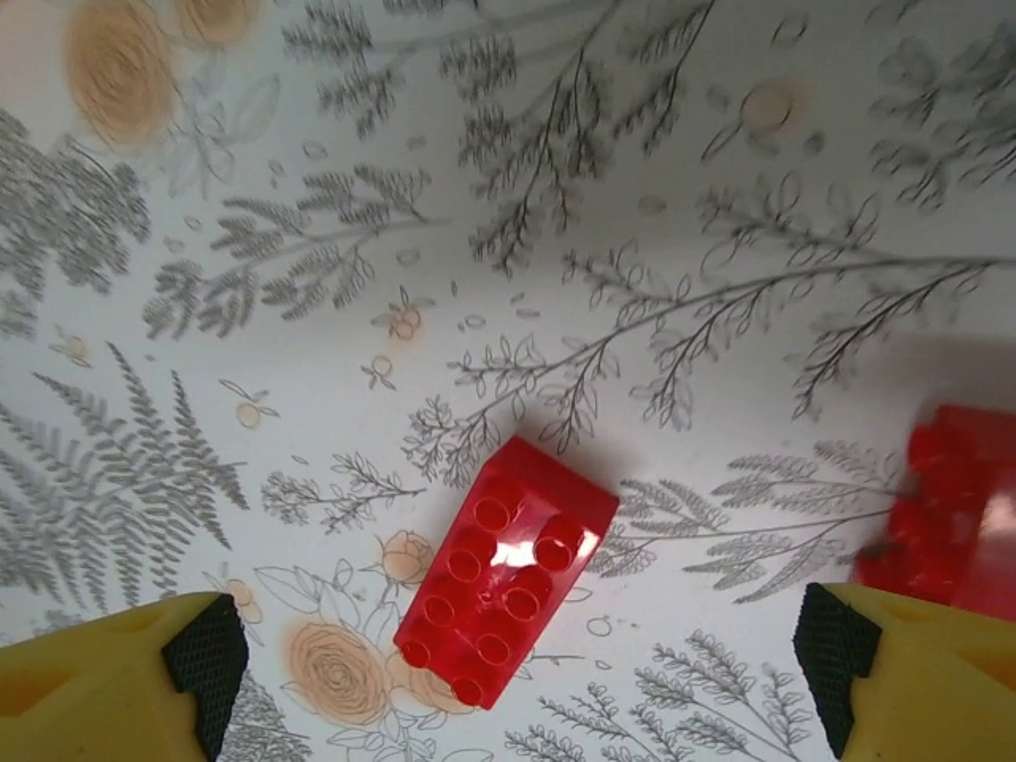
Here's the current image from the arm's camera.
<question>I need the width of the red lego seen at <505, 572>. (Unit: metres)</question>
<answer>0.031</answer>
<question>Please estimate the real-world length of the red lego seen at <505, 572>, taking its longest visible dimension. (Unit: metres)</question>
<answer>0.065</answer>
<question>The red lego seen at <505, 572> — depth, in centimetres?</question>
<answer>14.6</answer>
